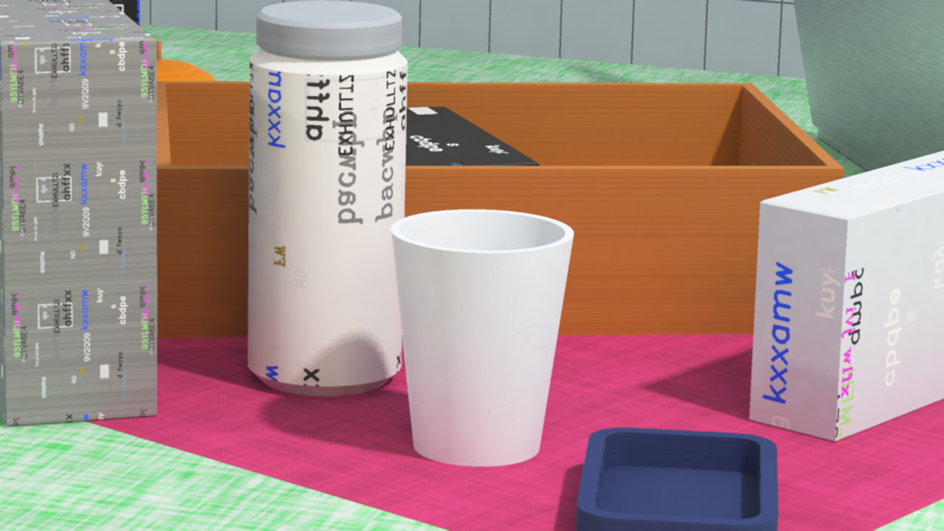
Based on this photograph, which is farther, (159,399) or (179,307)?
(179,307)

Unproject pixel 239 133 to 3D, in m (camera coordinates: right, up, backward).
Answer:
(-0.115, 0.065, -1.469)

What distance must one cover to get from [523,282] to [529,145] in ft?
1.275

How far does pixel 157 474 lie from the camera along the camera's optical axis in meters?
1.109

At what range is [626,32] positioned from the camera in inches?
77.06

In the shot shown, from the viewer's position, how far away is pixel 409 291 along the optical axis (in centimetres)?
111.7

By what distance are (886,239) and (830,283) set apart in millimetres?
33

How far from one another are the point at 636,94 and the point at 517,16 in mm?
501

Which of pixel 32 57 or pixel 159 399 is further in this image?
pixel 159 399

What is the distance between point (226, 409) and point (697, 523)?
0.806 ft

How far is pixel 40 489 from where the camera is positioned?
1.089m

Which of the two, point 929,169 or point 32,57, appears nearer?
point 32,57

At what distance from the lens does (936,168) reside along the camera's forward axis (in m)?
1.236

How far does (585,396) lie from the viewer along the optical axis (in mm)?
1220

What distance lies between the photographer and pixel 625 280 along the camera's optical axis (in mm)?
1307

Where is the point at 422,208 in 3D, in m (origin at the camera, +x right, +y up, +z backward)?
(-0.022, 0.025, -1.289)

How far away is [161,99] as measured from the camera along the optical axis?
1420 millimetres
